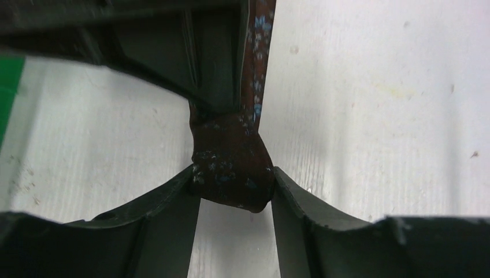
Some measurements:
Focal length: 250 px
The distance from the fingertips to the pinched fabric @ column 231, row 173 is 2.5 centimetres.
